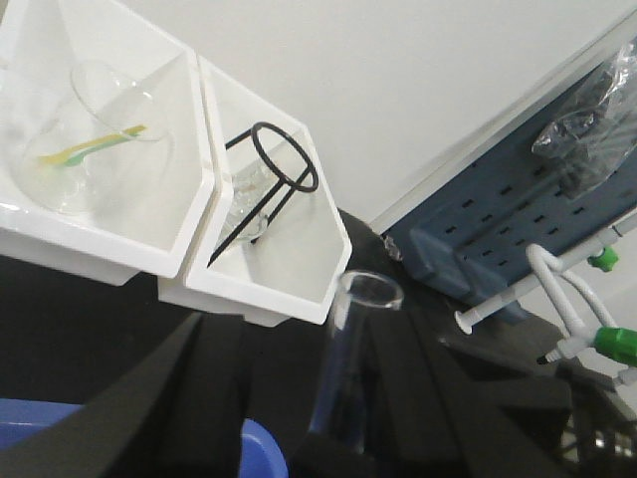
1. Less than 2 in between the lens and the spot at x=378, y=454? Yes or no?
no
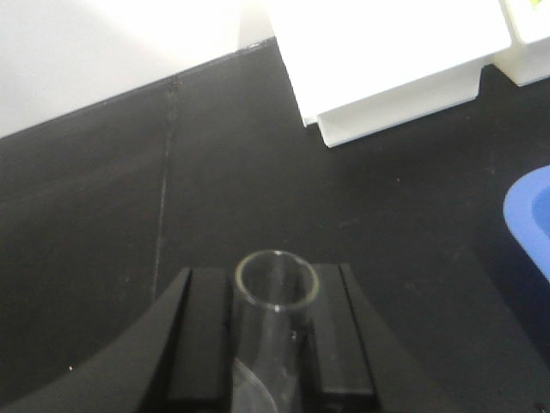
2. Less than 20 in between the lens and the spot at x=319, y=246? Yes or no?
yes
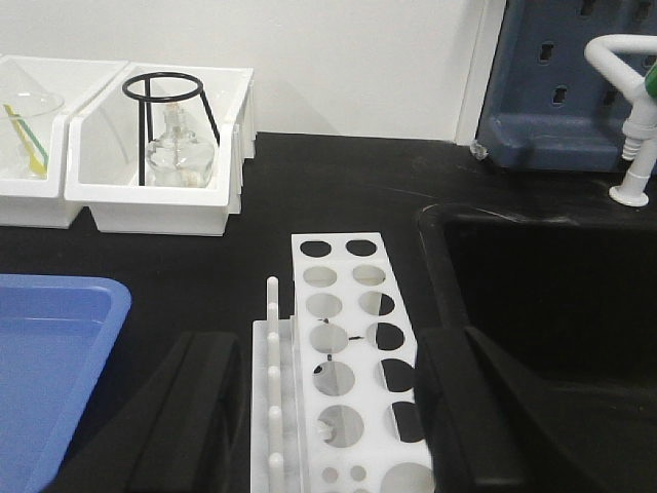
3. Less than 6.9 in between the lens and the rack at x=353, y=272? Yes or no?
no
